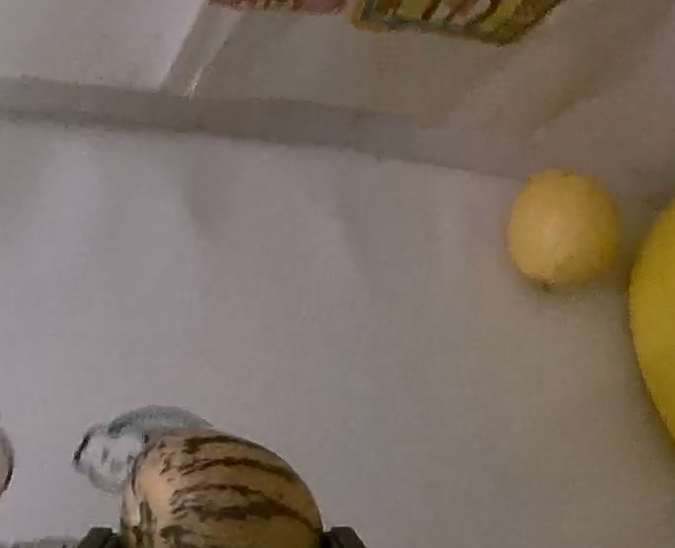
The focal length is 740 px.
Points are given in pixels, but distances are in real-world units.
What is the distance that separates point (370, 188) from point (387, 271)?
0.042 metres

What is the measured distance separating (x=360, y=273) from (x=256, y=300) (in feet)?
0.168

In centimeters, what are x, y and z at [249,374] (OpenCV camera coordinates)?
(-3.1, 3.6, 25.8)

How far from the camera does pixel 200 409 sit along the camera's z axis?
0.243m

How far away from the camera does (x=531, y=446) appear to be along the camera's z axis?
0.304 meters

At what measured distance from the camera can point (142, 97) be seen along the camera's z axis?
10.62 inches

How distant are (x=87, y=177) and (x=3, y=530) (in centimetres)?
13.5

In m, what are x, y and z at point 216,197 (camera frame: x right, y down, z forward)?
(-0.047, -0.031, 0.288)

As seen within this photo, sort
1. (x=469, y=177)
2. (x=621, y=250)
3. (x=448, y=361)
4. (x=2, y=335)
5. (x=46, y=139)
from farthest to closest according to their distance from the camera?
(x=621, y=250), (x=469, y=177), (x=448, y=361), (x=46, y=139), (x=2, y=335)

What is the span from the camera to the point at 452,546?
10.35 inches

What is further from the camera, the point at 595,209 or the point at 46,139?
the point at 595,209

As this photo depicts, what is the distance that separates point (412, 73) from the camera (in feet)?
0.962

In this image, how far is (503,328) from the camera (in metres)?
0.330

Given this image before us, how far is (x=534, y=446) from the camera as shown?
1.001 ft

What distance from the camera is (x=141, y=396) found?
23.5 centimetres

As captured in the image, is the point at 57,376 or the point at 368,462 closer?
the point at 57,376

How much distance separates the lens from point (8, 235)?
23.8cm

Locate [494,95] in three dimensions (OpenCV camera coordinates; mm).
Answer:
(73, -81, 321)

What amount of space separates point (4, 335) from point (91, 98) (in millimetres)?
99

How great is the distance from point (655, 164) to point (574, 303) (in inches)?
4.33

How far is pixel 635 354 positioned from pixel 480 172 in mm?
126

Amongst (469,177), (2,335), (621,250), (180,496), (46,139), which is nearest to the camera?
(180,496)

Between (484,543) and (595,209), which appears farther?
(595,209)
